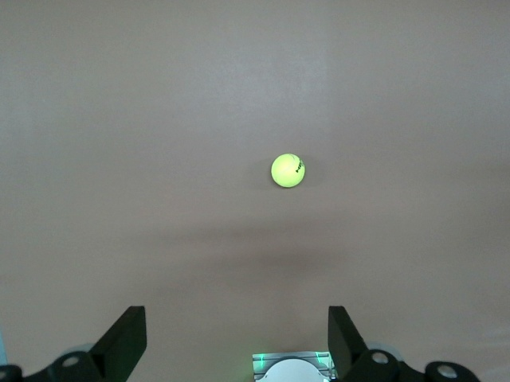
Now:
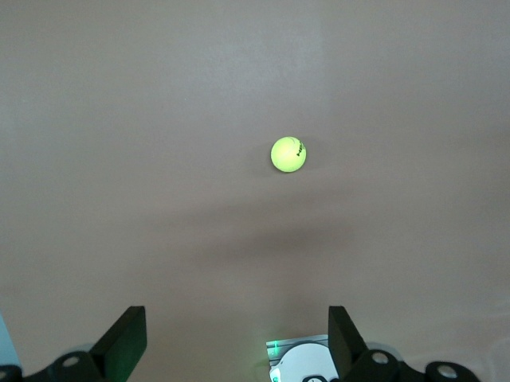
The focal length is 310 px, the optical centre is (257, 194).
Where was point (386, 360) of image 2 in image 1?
on the gripper
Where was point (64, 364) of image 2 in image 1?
on the gripper
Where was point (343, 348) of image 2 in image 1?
on the gripper
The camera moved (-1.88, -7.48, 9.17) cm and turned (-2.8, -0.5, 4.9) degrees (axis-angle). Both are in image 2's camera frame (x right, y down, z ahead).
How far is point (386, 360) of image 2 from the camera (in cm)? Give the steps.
Match in image 1: it moves with the camera, so can't triangulate
Depth ≈ 10.4 cm
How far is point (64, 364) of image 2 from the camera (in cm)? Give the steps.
Match in image 1: it moves with the camera, so can't triangulate
Depth ≈ 10.4 cm
